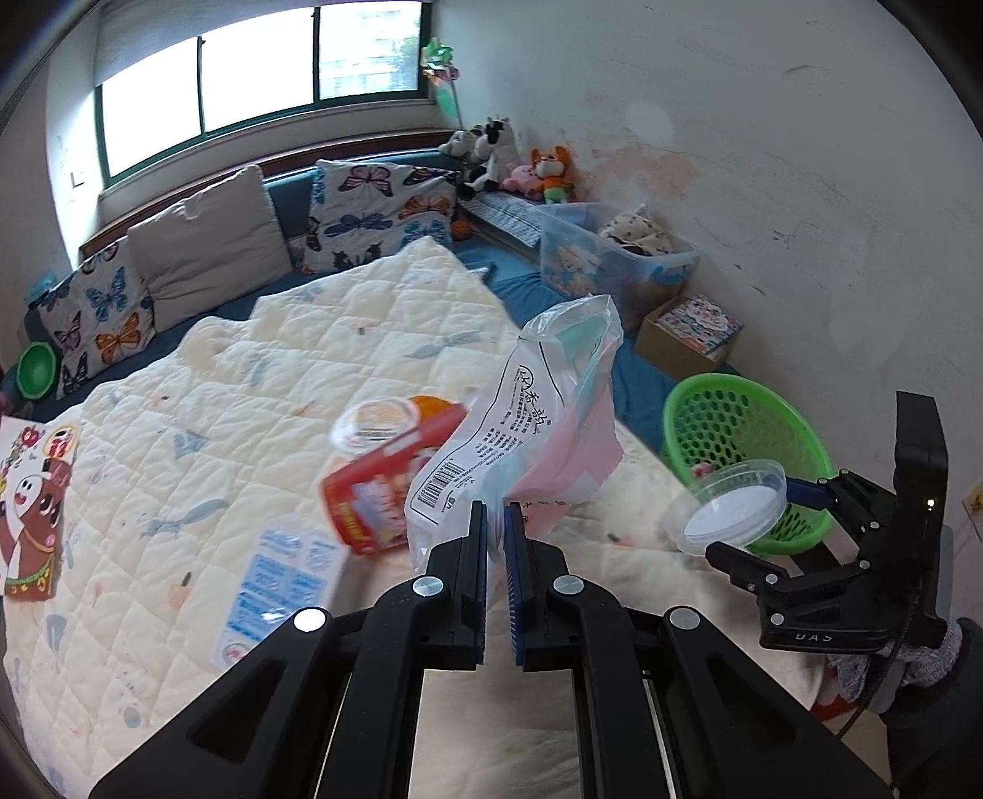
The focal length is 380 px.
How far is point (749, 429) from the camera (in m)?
0.473
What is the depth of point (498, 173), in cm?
127.3
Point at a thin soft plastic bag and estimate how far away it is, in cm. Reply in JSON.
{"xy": [529, 431], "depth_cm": 13.2}
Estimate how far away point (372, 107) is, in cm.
146.6
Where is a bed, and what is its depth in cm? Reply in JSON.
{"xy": [246, 400], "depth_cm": 32.9}
